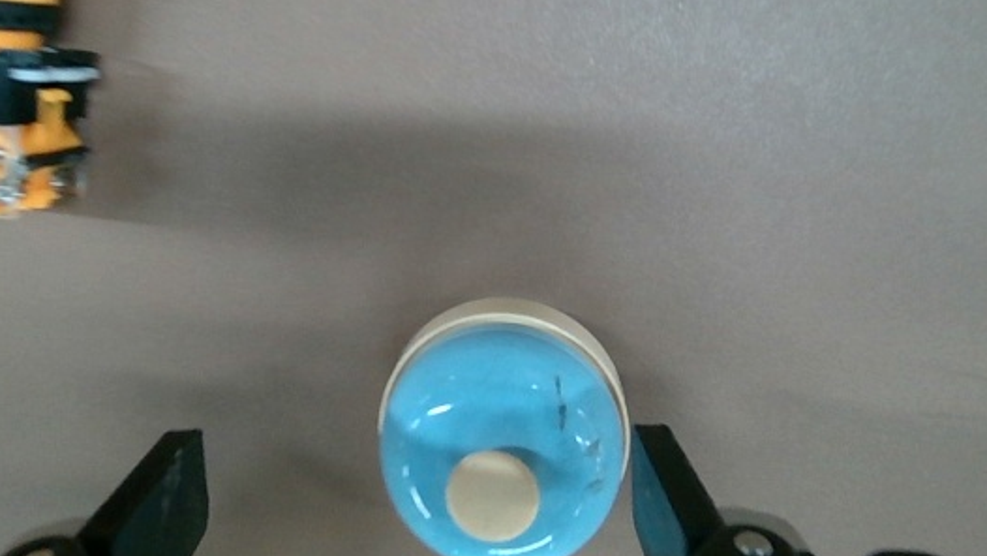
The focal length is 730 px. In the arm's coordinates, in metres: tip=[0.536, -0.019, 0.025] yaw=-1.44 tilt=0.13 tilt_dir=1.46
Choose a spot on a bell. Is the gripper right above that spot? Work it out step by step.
Bell: pixel (503, 461)
Going straight down, the gripper lands at: (417, 440)
Offset right in the picture ≈ 0.020 m
Offset up in the picture ≈ -0.002 m
Picture right, in the arm's axes = (cos(yaw), sin(yaw)) = (cos(-1.44), sin(-1.44)) = (0.130, -0.991)
Picture up, in the arm's axes = (-sin(yaw), cos(yaw)) = (0.991, 0.130)
Move = offset right × picture right + offset up × picture up = 0.020 × (0.130, -0.991) + (-0.002) × (0.991, 0.130) = (0.001, -0.020) m
Target = tip + move = (0.536, -0.019) + (0.001, -0.020) = (0.537, -0.039) m
Distance to move = √(0.001² + (-0.020)²) = 0.02002 m
Lined up (within 0.02 m)? 0.02002 ≥ 0.02, so no
